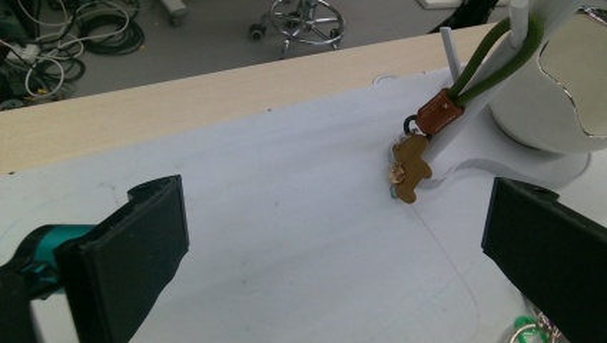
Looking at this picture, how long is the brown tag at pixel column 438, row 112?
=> About 3.1 centimetres.
